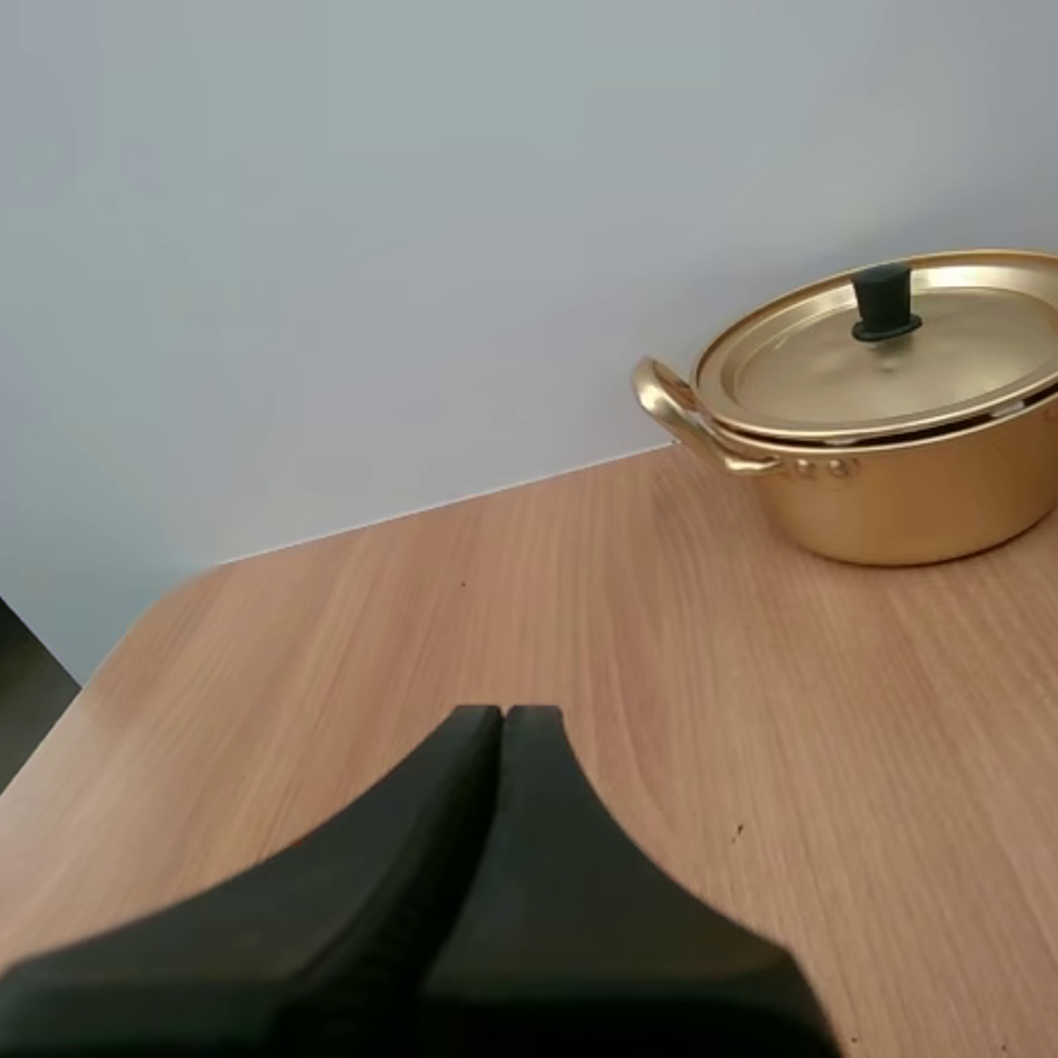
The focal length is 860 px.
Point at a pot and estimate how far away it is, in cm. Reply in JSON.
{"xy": [918, 455], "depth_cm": 30.1}
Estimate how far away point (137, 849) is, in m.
0.34
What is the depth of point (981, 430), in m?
0.29
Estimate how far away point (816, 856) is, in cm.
24.9
